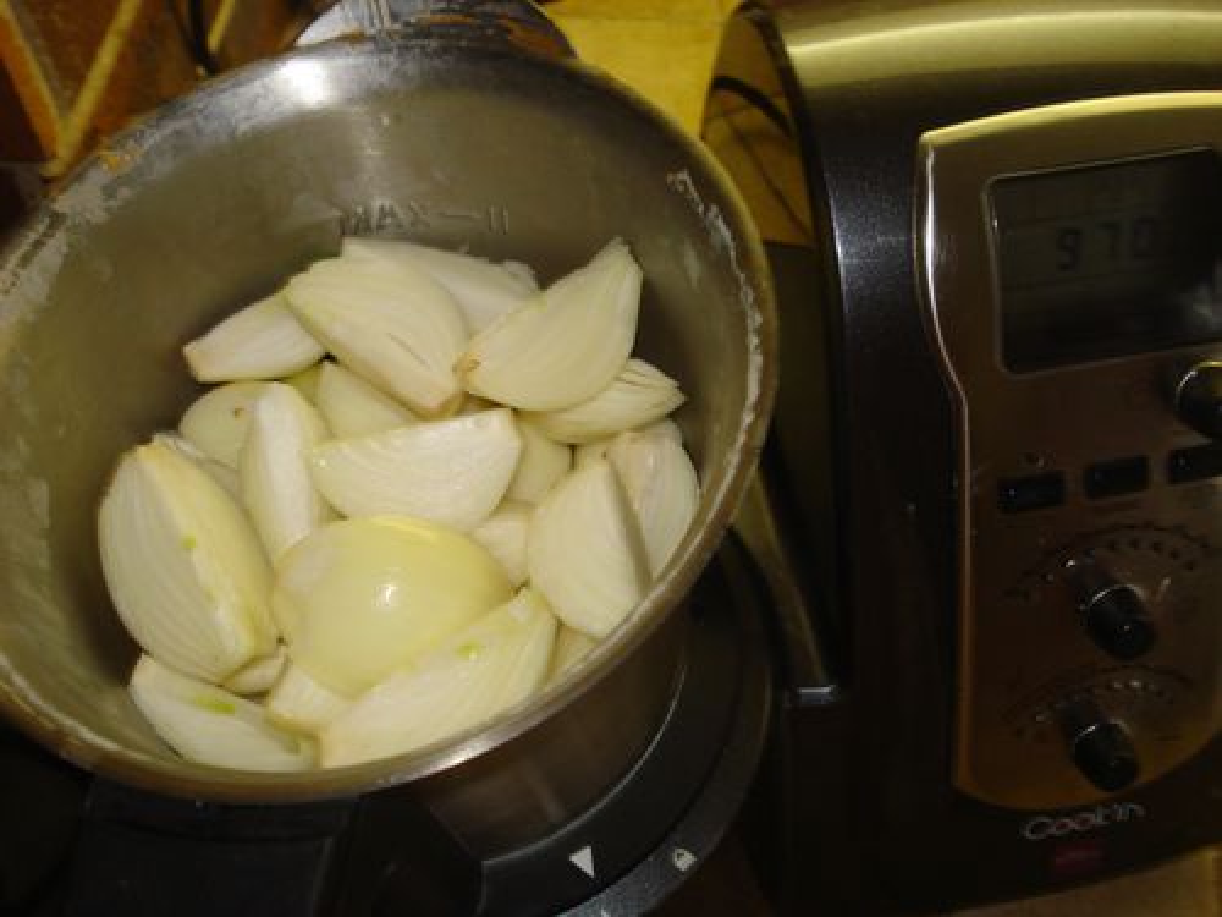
**Let me know whether the peeled onion seen at x=184, y=566 is farther from the camera than 100 cm.**
No.

**Check whether the distance from the camera to the control knob seen at x=1110, y=612 exceeds 100 cm.**
No.

**camera to the surface at x=260, y=456 distance pls
Answer in centimetres.**
It's about 51.1 cm away.

**Report the depth value at the surface at x=641, y=184. Answer in centimetres.**
I'd say 49.2 cm.

